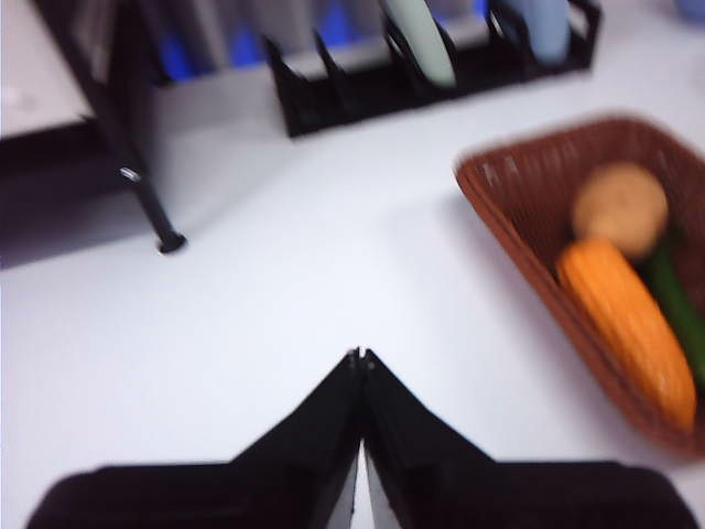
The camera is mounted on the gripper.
1. what depth is the spot at (39, 86) at
Reply in plain English.
Estimated at 375 millimeters.
2. I'd like the distance from the camera to the spot at (412, 149). Reply in plain English.
Around 583 millimeters.
3. Please tell me the depth of the spot at (321, 423) as seen from the camera. Reply in plain English.
The camera is 90 millimeters from the spot at (321, 423).
4. Is the spot at (574, 166) more distant from the camera than 700 millimeters? (yes/no)
No.
5. depth of the spot at (463, 132)
Reply in plain English.
It's 595 millimeters away.
